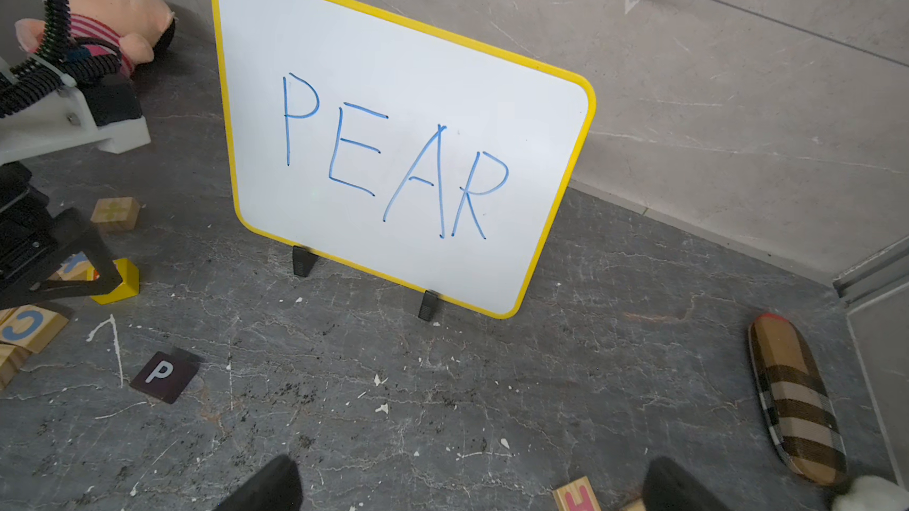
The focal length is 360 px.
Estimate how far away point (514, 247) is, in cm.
32.0
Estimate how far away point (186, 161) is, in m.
0.420
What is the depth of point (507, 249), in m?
0.322
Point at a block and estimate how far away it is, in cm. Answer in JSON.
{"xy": [573, 496], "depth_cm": 29.2}
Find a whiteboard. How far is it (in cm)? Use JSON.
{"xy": [407, 138], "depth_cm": 29.3}
